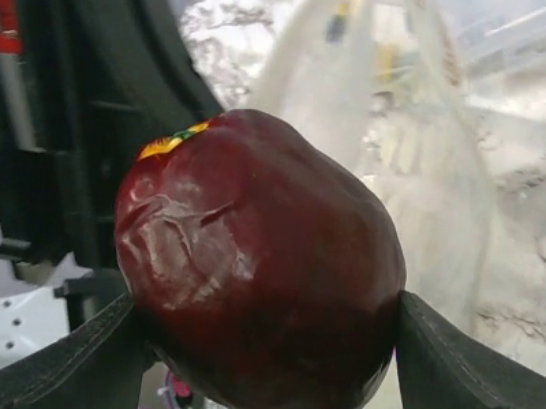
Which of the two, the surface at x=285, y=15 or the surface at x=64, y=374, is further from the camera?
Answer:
the surface at x=285, y=15
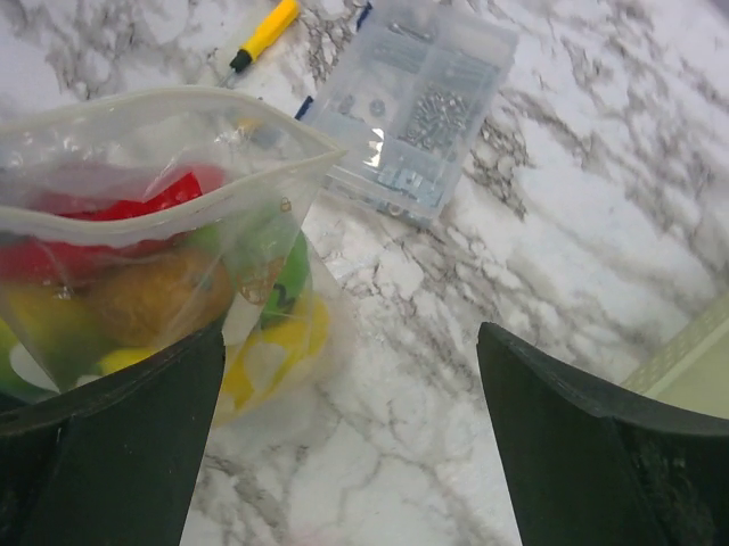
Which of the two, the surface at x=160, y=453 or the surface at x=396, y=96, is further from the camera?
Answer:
the surface at x=396, y=96
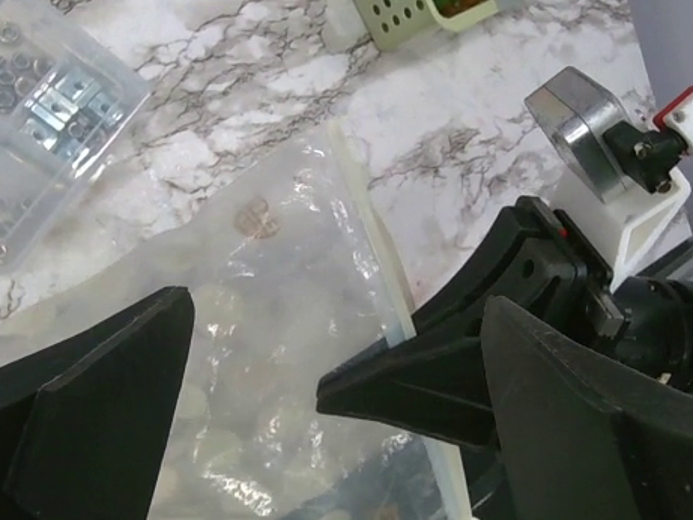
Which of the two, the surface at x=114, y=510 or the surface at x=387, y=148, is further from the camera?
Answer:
the surface at x=387, y=148
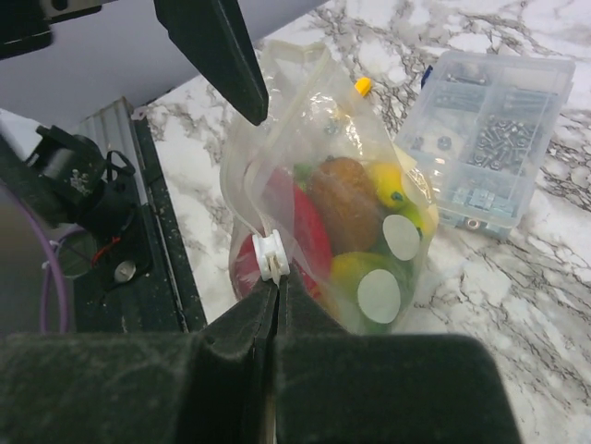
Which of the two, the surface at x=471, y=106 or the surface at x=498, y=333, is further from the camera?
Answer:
the surface at x=471, y=106
